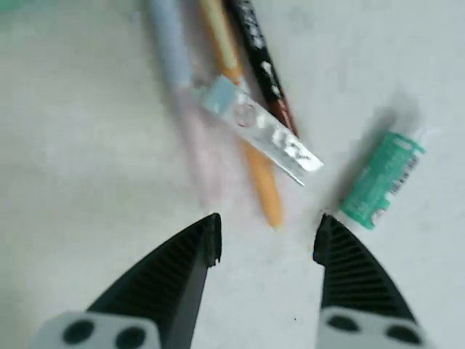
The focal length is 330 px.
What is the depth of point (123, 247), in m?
0.178
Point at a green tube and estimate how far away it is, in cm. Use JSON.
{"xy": [382, 178], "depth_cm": 16.5}
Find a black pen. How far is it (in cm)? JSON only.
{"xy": [261, 73], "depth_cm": 15.5}
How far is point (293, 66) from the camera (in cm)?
16.1
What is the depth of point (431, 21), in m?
0.162
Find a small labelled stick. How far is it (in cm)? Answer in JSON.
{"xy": [262, 134], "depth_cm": 14.8}
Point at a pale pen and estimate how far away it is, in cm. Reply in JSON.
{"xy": [173, 61], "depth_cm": 15.2}
